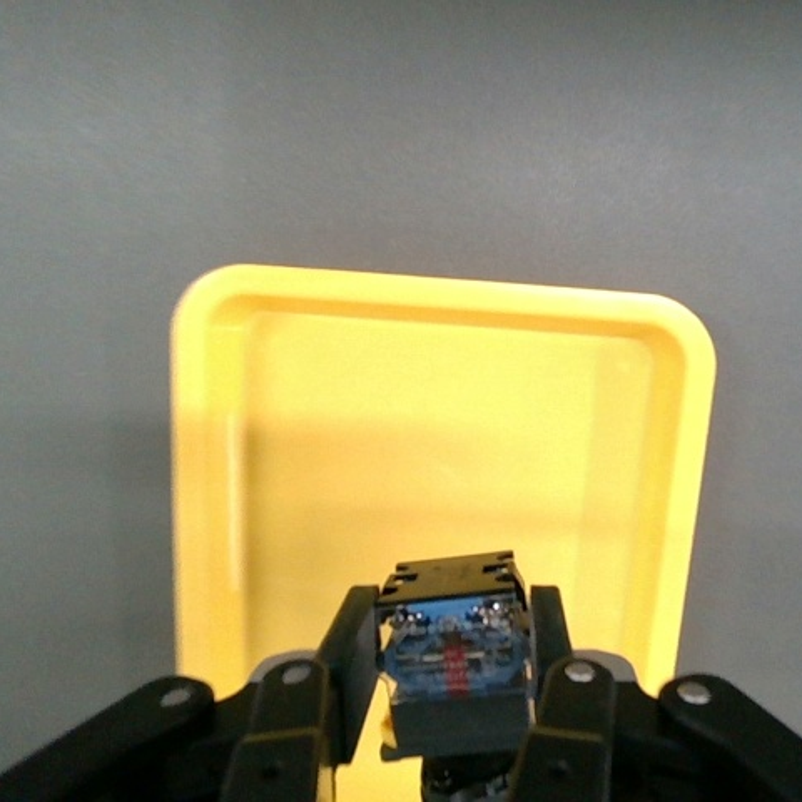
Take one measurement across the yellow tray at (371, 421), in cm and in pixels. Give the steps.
True span ≈ 26.5 cm
Opposite edges: (174, 480), (699, 480)
Span in pixels = 699 − 174 = 525 px
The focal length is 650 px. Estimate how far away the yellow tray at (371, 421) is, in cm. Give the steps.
Depth = focal length × true span / span in pixels = 650 × 26.5 / 525 = 32.8 cm
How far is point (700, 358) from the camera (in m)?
0.312
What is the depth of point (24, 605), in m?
0.371
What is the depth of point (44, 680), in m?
0.379
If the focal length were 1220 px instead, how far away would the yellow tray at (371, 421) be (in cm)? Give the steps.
Depth = focal length × true span / span in pixels = 1220 × 26.5 / 525 = 61.6 cm
